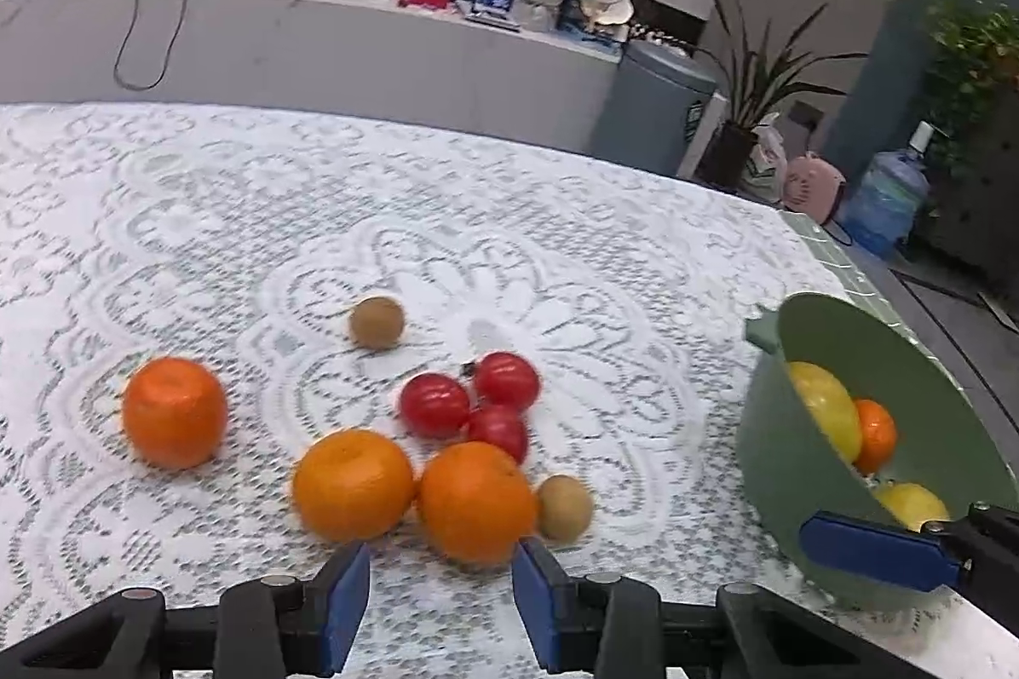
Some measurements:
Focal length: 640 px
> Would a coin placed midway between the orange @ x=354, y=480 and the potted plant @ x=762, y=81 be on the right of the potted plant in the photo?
No
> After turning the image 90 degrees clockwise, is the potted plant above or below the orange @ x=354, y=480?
Below
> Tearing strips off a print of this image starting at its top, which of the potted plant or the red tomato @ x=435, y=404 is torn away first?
The potted plant
